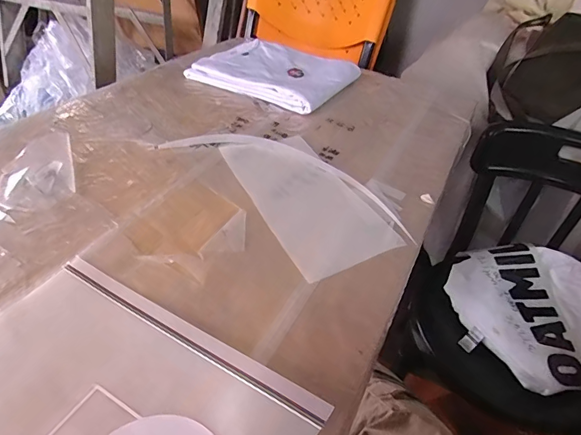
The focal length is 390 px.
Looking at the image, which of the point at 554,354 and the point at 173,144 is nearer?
the point at 173,144

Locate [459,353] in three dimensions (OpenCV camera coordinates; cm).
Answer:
(32.8, 26.5, 74.9)

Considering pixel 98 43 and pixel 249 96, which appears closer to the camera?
pixel 249 96

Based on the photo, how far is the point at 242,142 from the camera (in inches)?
21.34

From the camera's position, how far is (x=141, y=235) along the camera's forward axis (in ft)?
1.317

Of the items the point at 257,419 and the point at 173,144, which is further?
the point at 173,144

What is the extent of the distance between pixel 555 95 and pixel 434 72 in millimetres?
272

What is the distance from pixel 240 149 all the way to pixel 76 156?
206 millimetres

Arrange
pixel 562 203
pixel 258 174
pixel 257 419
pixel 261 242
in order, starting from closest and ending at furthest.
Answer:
pixel 257 419, pixel 261 242, pixel 258 174, pixel 562 203

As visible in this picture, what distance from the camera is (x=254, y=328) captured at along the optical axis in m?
0.335

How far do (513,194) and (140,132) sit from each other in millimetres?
765

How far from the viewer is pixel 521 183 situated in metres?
0.822

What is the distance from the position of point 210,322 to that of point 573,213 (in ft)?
2.807

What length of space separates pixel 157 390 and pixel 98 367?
1.96 inches

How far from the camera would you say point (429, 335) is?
781 millimetres

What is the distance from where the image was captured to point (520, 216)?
0.887 meters

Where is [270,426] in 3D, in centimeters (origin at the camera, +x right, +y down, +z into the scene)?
(-1.4, 14.5, 26.8)

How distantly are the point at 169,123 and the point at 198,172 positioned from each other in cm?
14.2

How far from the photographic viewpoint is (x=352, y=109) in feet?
2.169

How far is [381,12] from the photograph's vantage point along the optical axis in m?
1.173

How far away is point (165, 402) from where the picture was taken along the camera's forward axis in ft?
0.928

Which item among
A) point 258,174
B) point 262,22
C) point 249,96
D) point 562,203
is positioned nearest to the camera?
point 258,174

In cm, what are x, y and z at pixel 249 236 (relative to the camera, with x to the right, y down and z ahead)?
(-4.4, 2.0, 41.4)
